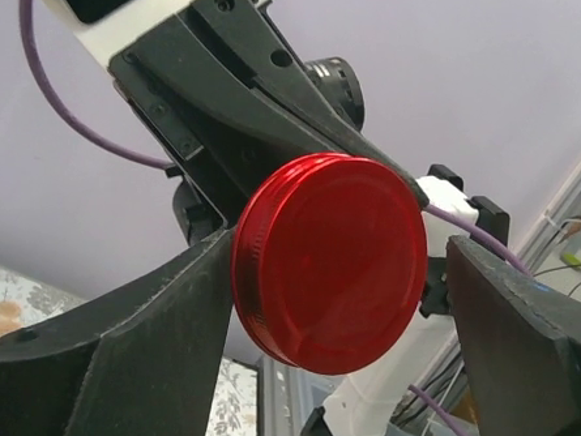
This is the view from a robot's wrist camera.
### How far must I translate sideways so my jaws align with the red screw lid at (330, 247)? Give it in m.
0.002 m left

